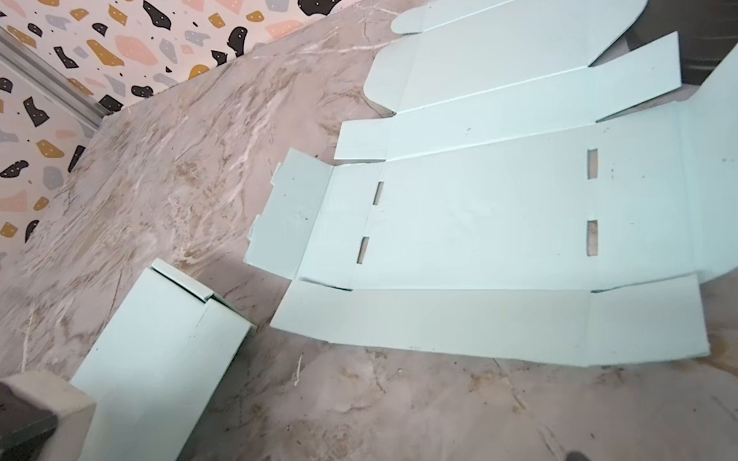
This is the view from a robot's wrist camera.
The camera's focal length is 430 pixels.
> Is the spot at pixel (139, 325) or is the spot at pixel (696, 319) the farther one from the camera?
spot at pixel (139, 325)
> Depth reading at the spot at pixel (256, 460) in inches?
10.3
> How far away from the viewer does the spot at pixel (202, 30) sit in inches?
25.1
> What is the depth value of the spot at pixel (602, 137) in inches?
9.3
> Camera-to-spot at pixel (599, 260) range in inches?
8.1
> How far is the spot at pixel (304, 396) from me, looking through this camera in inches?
10.4
